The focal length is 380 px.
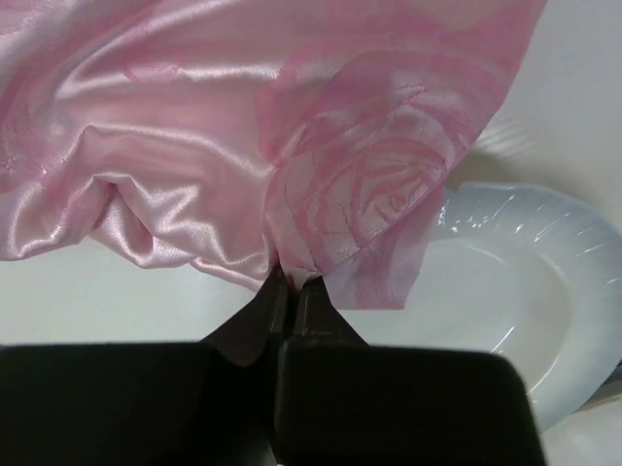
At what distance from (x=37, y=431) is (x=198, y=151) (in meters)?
0.151

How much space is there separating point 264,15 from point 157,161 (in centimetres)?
7.7

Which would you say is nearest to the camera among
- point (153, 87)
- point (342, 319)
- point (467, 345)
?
point (342, 319)

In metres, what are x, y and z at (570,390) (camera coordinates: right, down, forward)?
(0.157, 0.094, 0.229)

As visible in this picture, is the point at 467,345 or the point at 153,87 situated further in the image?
the point at 467,345

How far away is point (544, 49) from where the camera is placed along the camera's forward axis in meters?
0.166

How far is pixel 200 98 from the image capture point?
0.164 m

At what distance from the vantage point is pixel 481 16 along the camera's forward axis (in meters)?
0.157

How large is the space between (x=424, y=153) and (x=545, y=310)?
0.141 m

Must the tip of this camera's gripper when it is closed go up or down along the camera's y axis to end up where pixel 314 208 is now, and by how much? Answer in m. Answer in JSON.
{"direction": "up", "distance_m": 0.027}

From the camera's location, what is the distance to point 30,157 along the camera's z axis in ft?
0.548

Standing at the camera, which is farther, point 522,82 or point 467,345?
point 467,345

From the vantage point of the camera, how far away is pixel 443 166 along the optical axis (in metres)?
0.151

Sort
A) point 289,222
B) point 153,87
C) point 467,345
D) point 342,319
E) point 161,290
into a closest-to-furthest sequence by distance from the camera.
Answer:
point 342,319 < point 289,222 < point 153,87 < point 161,290 < point 467,345

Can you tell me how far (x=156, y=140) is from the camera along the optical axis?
168mm

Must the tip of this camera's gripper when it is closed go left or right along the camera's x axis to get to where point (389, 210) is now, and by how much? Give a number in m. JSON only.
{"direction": "right", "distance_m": 0.035}

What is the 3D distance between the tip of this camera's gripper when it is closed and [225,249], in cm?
3.6

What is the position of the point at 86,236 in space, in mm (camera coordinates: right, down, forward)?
(-111, 0, 187)

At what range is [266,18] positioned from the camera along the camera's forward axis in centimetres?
15.5

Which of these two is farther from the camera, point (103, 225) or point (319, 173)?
point (103, 225)

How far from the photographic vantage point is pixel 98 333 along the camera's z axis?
21.7 cm

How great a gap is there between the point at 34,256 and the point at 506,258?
0.818ft

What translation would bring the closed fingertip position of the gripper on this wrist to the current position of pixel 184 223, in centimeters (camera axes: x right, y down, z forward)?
(-4.9, -2.2, 1.7)

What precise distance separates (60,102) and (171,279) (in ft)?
0.318

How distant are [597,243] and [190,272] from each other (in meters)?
0.201

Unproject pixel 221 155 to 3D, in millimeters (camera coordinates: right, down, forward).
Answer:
(-40, -36, 169)

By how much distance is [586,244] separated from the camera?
6.94 inches
